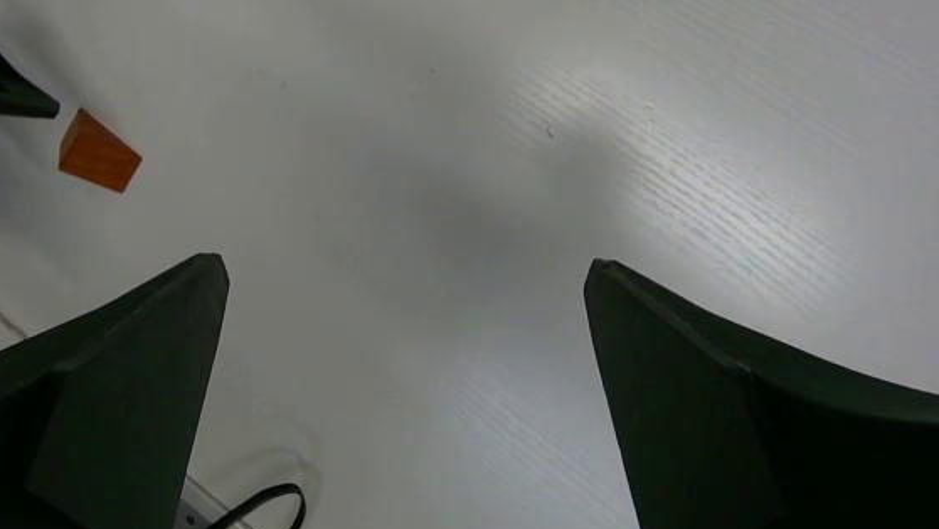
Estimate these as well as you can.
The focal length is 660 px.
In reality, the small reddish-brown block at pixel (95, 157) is 0.03 metres wide.
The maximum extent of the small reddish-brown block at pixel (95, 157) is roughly 0.05 metres.
